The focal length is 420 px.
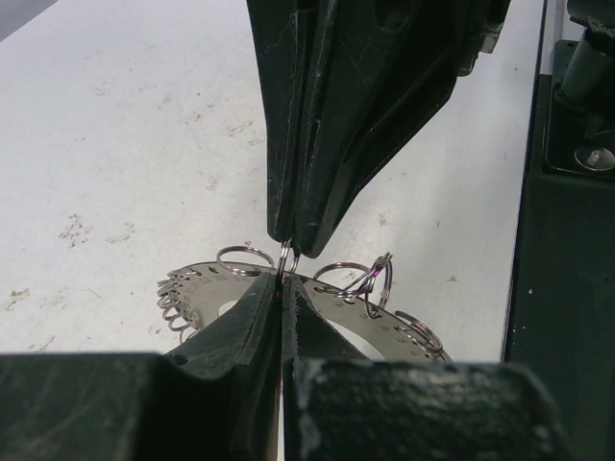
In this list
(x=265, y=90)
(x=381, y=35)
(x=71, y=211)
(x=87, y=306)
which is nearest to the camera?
(x=381, y=35)

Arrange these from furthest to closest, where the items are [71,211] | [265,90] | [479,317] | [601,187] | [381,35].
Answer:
[71,211], [601,187], [479,317], [265,90], [381,35]

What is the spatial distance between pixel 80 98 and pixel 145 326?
0.326 metres

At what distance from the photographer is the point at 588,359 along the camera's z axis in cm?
25.8

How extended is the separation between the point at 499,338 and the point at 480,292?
34mm

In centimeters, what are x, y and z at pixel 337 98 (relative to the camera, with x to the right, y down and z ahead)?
(0.8, -3.4, 10.7)

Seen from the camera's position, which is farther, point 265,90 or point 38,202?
point 38,202

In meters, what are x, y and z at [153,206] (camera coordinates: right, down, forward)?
(-0.137, -0.021, 0.365)

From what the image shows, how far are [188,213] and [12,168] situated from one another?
0.213m

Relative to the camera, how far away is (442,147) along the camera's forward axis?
1.243 ft

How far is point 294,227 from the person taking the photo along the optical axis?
139 millimetres

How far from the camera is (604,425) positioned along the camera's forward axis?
23.5 centimetres

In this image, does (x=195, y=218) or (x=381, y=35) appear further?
(x=195, y=218)

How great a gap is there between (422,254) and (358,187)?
0.622ft

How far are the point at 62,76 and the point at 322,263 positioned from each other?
0.433 meters

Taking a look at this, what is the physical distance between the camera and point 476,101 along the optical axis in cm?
41.4

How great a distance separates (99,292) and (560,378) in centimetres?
32.3

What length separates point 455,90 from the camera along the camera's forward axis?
42.8 cm

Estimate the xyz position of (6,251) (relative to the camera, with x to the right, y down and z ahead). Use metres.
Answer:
(-0.260, 0.018, 0.348)

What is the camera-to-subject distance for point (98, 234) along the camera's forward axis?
350 mm

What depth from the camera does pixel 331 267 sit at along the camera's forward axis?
30.9cm

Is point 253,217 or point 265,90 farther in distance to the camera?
point 253,217

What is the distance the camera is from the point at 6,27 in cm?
61.1
